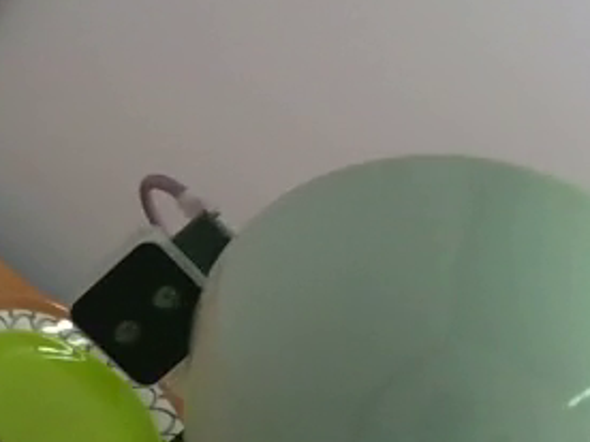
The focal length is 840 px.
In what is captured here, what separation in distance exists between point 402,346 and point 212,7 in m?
0.682

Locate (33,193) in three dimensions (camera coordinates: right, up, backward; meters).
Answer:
(-0.258, 0.027, -0.829)

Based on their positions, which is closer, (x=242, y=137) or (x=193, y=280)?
(x=193, y=280)

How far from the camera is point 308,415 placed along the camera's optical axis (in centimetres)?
14.0

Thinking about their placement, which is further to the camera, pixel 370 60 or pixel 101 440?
pixel 370 60

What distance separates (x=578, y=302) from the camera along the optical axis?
0.141 metres

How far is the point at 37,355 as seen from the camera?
61.0 cm

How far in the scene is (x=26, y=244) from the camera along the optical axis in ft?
2.742

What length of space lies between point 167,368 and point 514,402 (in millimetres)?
175

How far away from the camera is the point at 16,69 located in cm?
81.4

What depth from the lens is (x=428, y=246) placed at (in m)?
0.148

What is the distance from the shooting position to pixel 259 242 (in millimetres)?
167

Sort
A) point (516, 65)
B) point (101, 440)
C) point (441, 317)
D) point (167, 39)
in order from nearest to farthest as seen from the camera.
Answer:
point (441, 317) → point (101, 440) → point (516, 65) → point (167, 39)

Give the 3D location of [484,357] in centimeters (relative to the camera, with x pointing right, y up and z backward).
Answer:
(3.1, -2.2, -13.5)

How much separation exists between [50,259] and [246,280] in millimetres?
710

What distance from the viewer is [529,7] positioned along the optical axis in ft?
2.374

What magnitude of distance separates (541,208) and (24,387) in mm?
499

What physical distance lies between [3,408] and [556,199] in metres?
0.473

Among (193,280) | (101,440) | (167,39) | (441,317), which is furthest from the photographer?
(167,39)

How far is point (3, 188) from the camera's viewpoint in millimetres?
833

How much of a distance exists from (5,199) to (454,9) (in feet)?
1.532

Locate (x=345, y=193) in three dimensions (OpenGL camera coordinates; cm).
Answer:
(1.0, 0.5, -16.1)

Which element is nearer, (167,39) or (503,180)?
(503,180)
